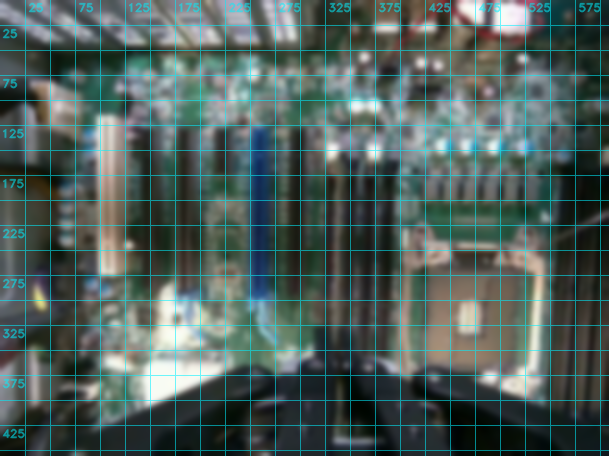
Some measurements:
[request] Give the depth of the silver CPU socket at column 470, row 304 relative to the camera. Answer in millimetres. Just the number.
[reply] 202
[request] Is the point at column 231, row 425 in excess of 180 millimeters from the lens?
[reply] no
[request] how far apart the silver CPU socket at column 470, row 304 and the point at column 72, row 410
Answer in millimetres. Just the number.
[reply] 230
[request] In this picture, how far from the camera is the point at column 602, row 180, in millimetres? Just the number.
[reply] 194
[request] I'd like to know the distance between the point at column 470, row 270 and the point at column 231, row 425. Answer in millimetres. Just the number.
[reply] 153
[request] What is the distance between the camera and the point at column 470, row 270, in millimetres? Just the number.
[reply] 200
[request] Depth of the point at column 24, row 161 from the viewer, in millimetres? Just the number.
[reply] 194
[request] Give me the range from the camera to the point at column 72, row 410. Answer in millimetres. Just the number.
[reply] 210
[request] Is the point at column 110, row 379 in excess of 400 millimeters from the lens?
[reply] no
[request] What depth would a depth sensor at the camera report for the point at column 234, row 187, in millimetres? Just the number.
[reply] 206
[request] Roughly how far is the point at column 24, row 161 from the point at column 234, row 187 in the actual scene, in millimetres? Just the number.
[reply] 110
